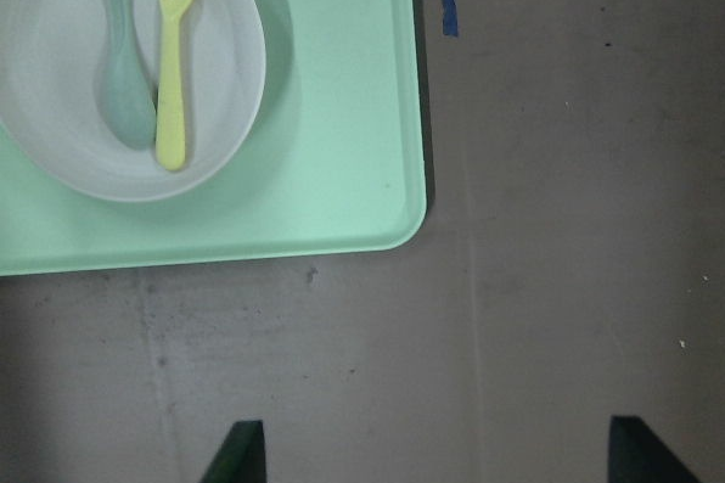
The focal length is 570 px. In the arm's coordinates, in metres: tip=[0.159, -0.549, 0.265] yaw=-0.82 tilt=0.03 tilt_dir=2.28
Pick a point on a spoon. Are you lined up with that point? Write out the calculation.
Spoon: pixel (125, 104)
Spot straight below the gripper: (420, 272)
Offset right in the image: about -0.207 m
Offset up in the image: about 0.127 m
Image right, in the arm's axes = (cos(yaw), sin(yaw)) = (cos(-0.82), sin(-0.82)) = (0.682, -0.731)
Image up, in the arm's axes = (-sin(yaw), cos(yaw)) = (0.731, 0.682)
Move = offset right * image right + offset up * image up = -0.207 * (0.682, -0.731) + 0.127 * (0.731, 0.682) = (-0.048, 0.238) m
Target = tip + move = (0.159, -0.549) + (-0.048, 0.238) = (0.111, -0.311) m
Length of the move = sqrt((-0.048)^2 + 0.238^2) = 0.243 m
Lined up (within 0.02 m)? 0.243 >= 0.02, so no
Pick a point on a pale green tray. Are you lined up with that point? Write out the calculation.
Pale green tray: pixel (325, 177)
Spot straight below the gripper: (420, 272)
Offset right in the image: about -0.067 m
Offset up in the image: about 0.072 m
Image right, in the arm's axes = (cos(yaw), sin(yaw)) = (cos(-0.82), sin(-0.82)) = (0.682, -0.731)
Image up, in the arm's axes = (-sin(yaw), cos(yaw)) = (0.731, 0.682)
Move = offset right * image right + offset up * image up = -0.067 * (0.682, -0.731) + 0.072 * (0.731, 0.682) = (0.007, 0.098) m
Target = tip + move = (0.159, -0.549) + (0.007, 0.098) = (0.166, -0.451) m
Length of the move = sqrt(0.007^2 + 0.098^2) = 0.098 m
Lined up (within 0.02 m)? 0.098 >= 0.02, so no
